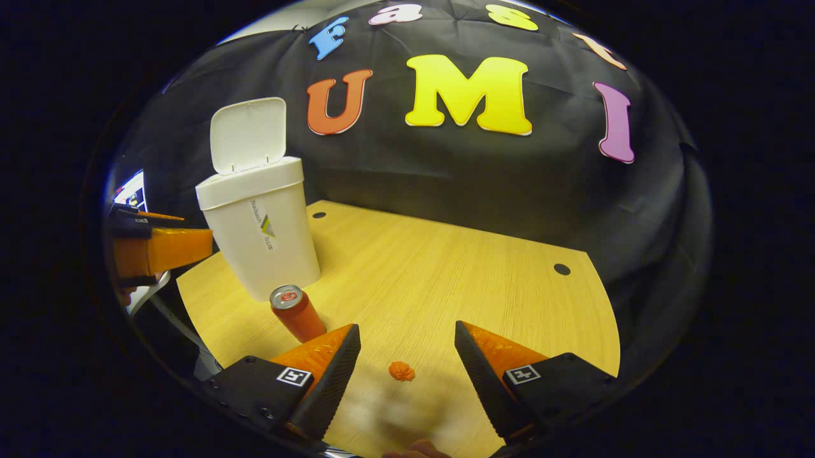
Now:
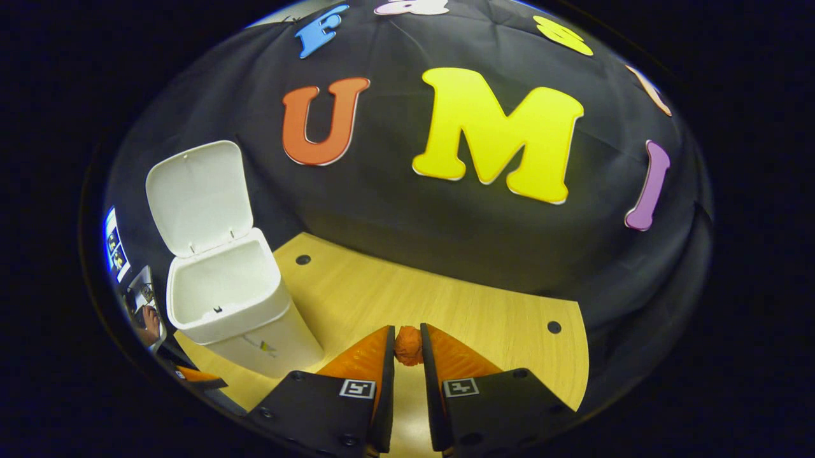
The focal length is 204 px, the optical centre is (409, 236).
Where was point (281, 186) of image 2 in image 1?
[304, 158]
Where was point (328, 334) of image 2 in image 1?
[329, 260]
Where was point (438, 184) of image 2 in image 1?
[426, 132]
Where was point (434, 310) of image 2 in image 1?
[432, 245]
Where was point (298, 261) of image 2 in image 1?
[315, 216]
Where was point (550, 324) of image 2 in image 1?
[557, 266]
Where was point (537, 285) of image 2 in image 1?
[535, 226]
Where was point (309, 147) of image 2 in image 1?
[328, 121]
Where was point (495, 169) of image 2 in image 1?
[466, 114]
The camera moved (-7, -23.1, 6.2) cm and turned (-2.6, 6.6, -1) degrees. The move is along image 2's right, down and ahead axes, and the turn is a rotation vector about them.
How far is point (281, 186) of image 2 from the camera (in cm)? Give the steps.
Same point in image 1: (304, 158)
Lens distortion: too large to triangulate
Depth by eye ≈ 62.8 cm
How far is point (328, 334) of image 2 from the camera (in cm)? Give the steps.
Same point in image 1: (329, 260)
Lens distortion: too large to triangulate
Depth by eye ≈ 42.1 cm
